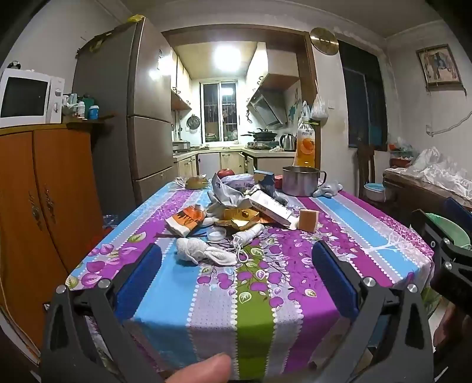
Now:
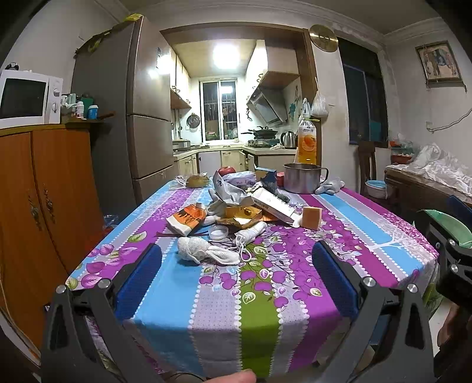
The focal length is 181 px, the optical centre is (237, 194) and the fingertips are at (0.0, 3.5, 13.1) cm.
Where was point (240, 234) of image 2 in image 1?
[238, 236]
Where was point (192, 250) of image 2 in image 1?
[190, 250]
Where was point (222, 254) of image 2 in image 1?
[219, 255]
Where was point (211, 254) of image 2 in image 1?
[209, 255]
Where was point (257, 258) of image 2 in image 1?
[254, 259]
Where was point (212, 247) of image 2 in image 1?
[210, 248]
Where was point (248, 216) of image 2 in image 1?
[246, 218]
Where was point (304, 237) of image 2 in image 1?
[300, 239]
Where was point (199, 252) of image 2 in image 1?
[197, 252]
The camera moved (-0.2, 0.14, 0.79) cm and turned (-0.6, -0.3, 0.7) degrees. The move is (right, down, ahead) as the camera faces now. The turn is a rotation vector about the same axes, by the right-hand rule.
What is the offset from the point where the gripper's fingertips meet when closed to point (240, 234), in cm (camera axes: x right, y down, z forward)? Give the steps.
Same point in image 1: (238, 236)
Lens distortion: small
Corrected for the turn = (238, 236) rotated by (0.6, 0.3, -0.7) degrees = (239, 234)
Disparity in x = 239 - 240 = -1 px, too small to triangulate
Estimated depth ≈ 31.6 cm
Right of the camera ≈ 0.5 cm
Down from the camera ≈ 7.2 cm
From the fingertips = (right, down, depth) - fingertips = (0.5, 7.2, 31.6) - (0.0, 3.5, 13.1) = (0.5, 3.7, 18.5) cm
Between the fingers? no
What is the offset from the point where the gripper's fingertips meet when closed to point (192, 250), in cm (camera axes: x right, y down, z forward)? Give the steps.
Same point in image 1: (190, 250)
Lens distortion: small
Corrected for the turn = (190, 250) rotated by (0.6, 0.3, -0.7) degrees = (192, 248)
Disparity in y = 248 - 250 = -2 px, too small to triangulate
Estimated depth ≈ 26.5 cm
Right of the camera ≈ -7.1 cm
Down from the camera ≈ 8.7 cm
From the fingertips = (right, down, depth) - fingertips = (-7.1, 8.7, 26.5) - (0.0, 3.5, 13.1) = (-7.1, 5.2, 13.4) cm
Between the fingers? no
